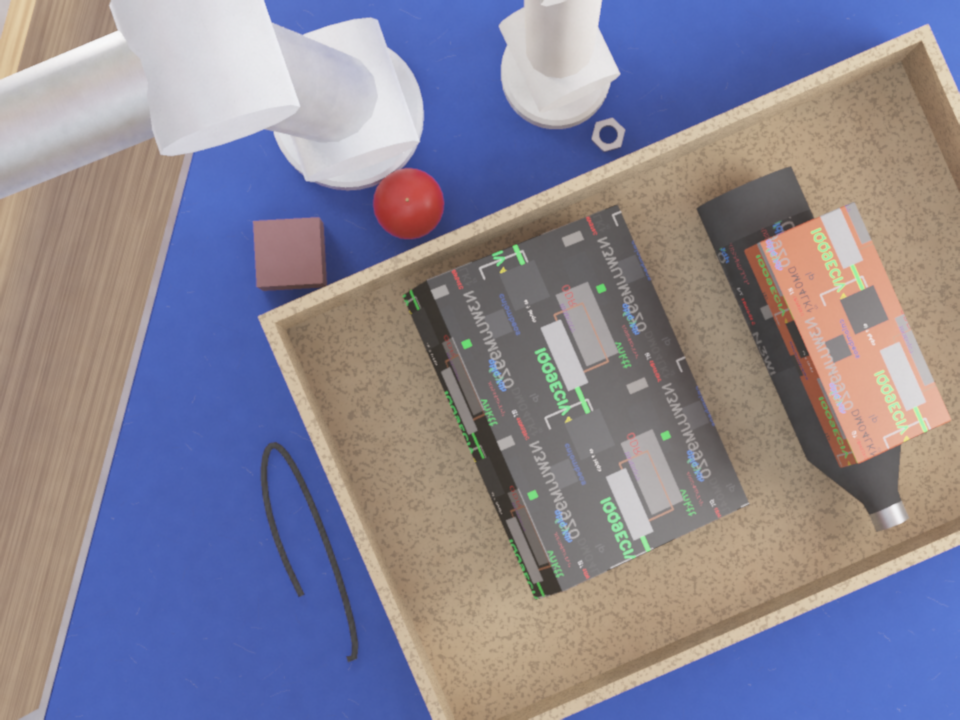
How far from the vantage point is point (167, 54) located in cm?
176.2

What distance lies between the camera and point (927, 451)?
90.39 inches

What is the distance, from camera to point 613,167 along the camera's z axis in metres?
2.19

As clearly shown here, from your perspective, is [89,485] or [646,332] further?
[89,485]

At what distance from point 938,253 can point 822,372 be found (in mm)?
208

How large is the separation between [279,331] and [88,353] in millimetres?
771

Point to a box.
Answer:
(575, 401)

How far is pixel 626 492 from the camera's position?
2.20 m

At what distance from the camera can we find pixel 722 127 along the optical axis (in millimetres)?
2192

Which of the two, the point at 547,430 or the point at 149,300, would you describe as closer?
the point at 547,430

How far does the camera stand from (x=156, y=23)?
1.76 meters

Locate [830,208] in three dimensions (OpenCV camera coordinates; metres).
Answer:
(0.302, -0.131, 2.304)

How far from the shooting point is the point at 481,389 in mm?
2172

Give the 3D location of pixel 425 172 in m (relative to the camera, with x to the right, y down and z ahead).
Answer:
(-0.047, -0.162, 2.311)

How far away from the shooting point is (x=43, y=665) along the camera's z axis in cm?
319.1

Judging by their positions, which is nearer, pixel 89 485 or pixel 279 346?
pixel 279 346

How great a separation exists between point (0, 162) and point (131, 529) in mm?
564

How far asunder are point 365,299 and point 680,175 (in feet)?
0.96
